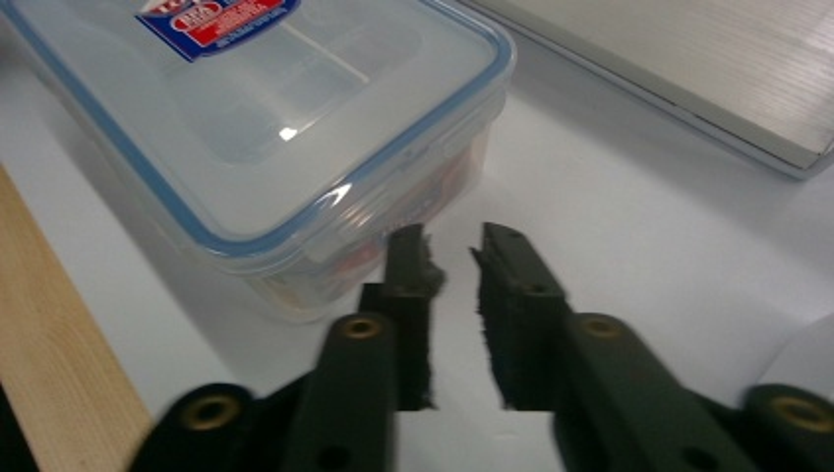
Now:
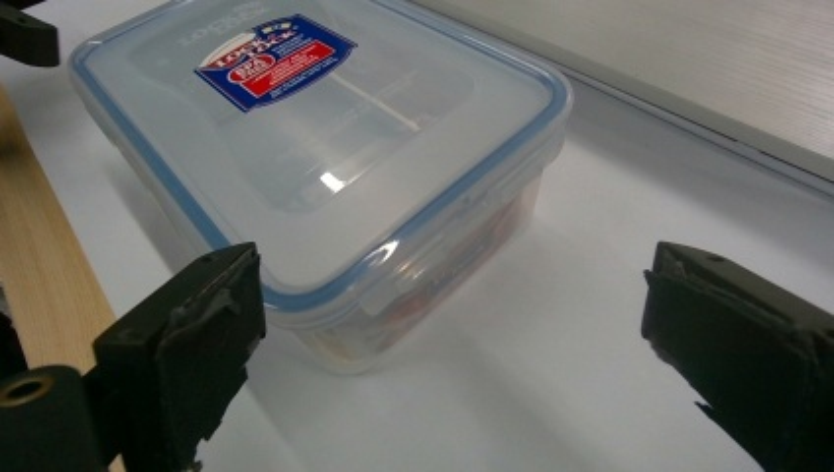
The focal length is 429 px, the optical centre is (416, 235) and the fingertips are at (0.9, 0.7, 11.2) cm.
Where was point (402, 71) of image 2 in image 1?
[353, 23]
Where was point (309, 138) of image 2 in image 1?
[259, 89]
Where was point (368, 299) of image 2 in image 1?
[313, 247]
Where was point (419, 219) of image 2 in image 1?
[362, 171]
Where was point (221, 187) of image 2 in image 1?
[166, 138]
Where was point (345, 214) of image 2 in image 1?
[290, 166]
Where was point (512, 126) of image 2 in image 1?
[456, 83]
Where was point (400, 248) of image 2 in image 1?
[342, 199]
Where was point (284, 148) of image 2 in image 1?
[232, 99]
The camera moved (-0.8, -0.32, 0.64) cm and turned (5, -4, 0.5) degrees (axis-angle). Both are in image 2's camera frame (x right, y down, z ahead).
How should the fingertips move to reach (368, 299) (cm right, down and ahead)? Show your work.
Same point in image 1: (313, 247)
Lens distortion: small
Corrected for the turn = (313, 247) rotated by (-5, 4, -0.5) degrees = (344, 285)
Parallax in x = 344 - 368 = -24 px
Pixels from centre = 344 - 416 = -72 px
Depth = (focal length * move right - pixels from centre * move ahead) / parallax = (429 * (-0.8) - (-72) * 0.64) / (-24) = (-343.2 - (-46.08)) / (-24) = -297.12 / (-24) = 12.4 cm
Right of the camera = (x - centre x) * depth / focal length = (368 - 416) * 12.4 / 429 = -1.4 cm
Down from the camera = (y - centre y) * depth / focal length = (299 - 235) * 12.4 / 429 = 1.8 cm
Offset = (right, down, depth) - fingertips = (-1.4, 1.8, 12.4) - (0.9, 0.7, 11.2) = (-2.3, 1.1, 1.2) cm
Between the fingers? maybe
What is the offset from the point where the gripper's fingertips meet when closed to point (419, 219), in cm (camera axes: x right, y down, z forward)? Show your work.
Same point in image 1: (362, 171)
Lens distortion: small
Corrected for the turn = (362, 171) rotated by (-5, 4, -0.5) degrees = (392, 210)
Parallax in x = 392 - 419 = -27 px
Pixels from centre = 392 - 416 = -24 px
Depth = (focal length * move right - pixels from centre * move ahead) / parallax = (429 * (-0.8) - (-24) * 0.64) / (-27) = (-343.2 - (-15.36)) / (-27) = -327.84 / (-27) = 12.1 cm
Right of the camera = (x - centre x) * depth / focal length = (419 - 416) * 12.1 / 429 = 0.1 cm
Down from the camera = (y - centre y) * depth / focal length = (219 - 235) * 12.1 / 429 = -0.5 cm
Offset = (right, down, depth) - fingertips = (0.1, -0.5, 12.1) - (0.9, 0.7, 11.2) = (-0.8, -1.2, 0.9) cm
Between the fingers? maybe
